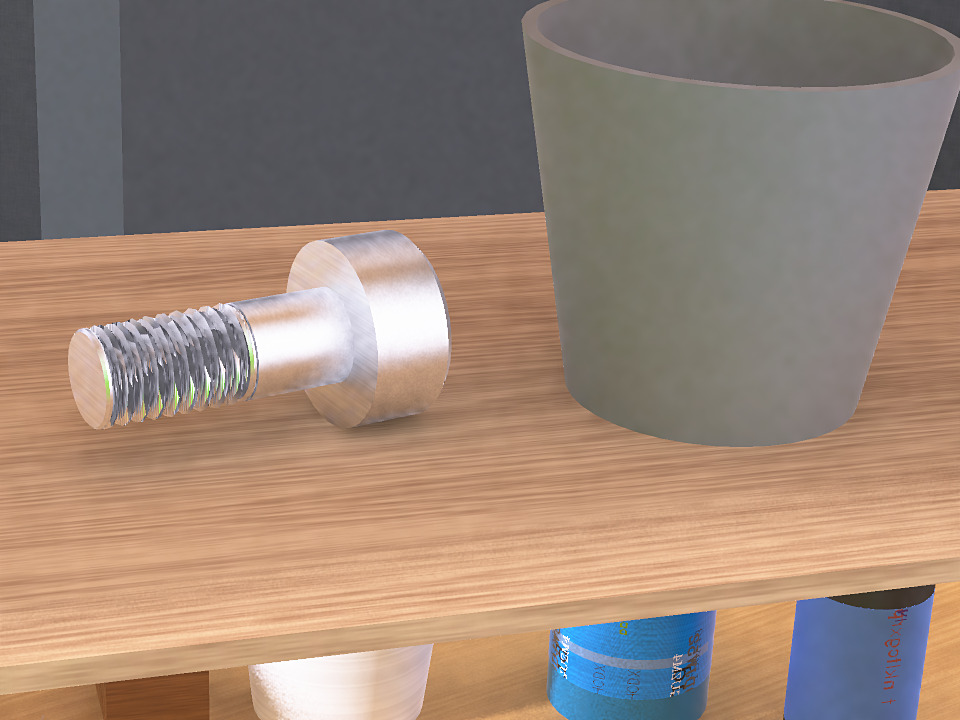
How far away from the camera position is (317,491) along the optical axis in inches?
15.43

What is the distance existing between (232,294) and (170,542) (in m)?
0.127

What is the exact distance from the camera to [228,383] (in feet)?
1.299

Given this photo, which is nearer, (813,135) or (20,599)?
(20,599)

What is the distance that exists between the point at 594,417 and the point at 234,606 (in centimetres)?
10.8

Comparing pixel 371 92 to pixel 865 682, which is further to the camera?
pixel 371 92

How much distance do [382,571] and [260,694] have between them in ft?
1.176

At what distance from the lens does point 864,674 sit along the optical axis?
0.673 metres

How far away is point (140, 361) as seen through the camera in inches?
15.11

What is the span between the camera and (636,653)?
2.309 feet

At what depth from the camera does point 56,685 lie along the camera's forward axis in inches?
13.09

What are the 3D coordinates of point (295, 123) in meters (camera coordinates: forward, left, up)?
(1.488, 0.132, 0.169)

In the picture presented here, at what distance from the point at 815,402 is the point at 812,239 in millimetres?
40

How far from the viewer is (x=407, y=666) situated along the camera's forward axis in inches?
27.54

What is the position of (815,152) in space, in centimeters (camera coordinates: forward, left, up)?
(38.6, -6.2, 3.9)

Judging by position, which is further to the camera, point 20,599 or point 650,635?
point 650,635

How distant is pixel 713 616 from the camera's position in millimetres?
719
